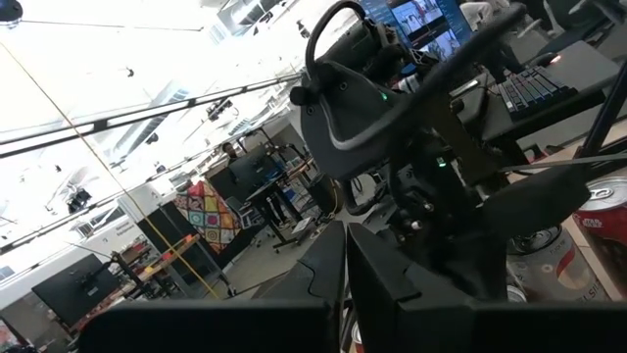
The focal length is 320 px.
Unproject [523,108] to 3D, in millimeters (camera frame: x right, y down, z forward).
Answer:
(578, -199, 877)

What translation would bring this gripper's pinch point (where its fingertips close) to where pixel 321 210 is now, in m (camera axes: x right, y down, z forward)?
(0.072, 0.440, 4.655)

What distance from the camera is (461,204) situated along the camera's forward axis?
0.767 ft

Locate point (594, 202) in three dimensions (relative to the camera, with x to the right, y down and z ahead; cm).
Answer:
(27.3, 2.2, 30.9)

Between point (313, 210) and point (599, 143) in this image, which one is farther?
point (313, 210)

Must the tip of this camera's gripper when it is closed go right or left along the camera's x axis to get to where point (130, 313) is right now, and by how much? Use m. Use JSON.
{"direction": "left", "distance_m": 0.030}

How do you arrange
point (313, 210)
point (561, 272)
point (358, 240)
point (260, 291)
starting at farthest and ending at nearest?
point (313, 210) > point (260, 291) > point (561, 272) > point (358, 240)

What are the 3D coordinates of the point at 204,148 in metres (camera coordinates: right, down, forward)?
(-1.889, -0.523, 5.344)

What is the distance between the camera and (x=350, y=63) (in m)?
0.265

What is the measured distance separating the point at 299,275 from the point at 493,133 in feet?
3.381

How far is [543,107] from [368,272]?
100.6 centimetres

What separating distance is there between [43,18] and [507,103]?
3.592 m

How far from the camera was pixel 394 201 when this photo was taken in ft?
0.755

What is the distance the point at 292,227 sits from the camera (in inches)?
193.23

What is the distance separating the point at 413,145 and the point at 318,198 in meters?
4.486

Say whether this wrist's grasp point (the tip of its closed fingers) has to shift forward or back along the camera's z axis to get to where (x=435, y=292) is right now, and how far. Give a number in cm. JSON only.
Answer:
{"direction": "back", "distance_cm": 4.9}

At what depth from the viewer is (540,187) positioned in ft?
0.601

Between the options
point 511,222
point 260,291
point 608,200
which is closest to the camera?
point 511,222

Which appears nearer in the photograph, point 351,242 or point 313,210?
point 351,242

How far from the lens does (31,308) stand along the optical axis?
2.695 meters

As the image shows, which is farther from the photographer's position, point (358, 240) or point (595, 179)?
point (595, 179)

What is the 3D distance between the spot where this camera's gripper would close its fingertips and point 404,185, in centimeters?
14.4

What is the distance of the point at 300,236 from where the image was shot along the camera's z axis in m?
4.507

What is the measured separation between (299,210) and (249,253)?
4.063 feet

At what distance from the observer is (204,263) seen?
4520 millimetres

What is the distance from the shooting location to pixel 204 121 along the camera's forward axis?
17.096 feet

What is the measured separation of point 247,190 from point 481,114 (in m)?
3.813
